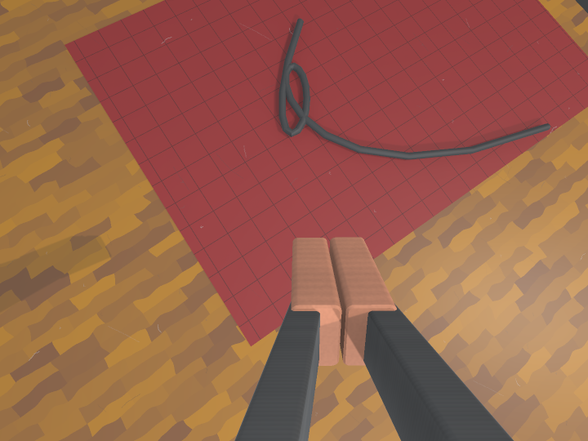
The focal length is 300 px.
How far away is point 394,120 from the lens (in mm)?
297

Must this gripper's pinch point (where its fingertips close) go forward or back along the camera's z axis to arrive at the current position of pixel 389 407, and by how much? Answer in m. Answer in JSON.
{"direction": "back", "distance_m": 0.043}

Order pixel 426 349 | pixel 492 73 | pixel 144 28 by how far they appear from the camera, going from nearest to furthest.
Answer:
pixel 426 349, pixel 144 28, pixel 492 73

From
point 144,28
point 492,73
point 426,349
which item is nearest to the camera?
point 426,349

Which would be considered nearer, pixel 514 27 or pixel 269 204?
pixel 269 204

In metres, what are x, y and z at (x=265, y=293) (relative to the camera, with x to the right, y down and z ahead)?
(-0.024, 0.061, 0.255)

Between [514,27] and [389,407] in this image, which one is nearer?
[389,407]

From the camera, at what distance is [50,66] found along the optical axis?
279 millimetres

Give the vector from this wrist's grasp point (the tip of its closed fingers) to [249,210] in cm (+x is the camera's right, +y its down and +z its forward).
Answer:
(-5.0, -2.2, 16.5)

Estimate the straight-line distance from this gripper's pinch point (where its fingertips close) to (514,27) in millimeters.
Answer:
394

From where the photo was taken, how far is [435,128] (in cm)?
29.9

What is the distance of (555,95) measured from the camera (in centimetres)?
31.8

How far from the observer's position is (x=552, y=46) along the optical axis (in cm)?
33.1

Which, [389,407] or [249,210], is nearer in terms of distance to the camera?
[389,407]

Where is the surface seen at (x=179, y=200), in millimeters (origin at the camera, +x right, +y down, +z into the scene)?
(-100, -17, 264)

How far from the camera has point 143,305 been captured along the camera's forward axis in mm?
245

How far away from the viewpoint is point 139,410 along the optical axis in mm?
231

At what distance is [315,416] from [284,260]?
0.410 ft

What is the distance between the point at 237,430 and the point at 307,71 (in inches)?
12.62

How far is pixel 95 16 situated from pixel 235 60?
0.459 feet

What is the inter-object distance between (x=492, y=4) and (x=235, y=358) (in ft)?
1.472

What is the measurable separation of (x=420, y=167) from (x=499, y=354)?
0.583ft

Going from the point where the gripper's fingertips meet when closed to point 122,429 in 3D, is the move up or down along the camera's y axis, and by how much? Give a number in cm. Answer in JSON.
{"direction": "down", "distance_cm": 14.3}

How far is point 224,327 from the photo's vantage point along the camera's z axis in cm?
24.7

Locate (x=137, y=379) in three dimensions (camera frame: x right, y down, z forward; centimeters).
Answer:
(-12.1, 12.3, 23.5)

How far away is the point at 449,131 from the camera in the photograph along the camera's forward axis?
0.983ft

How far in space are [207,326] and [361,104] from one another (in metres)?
0.246
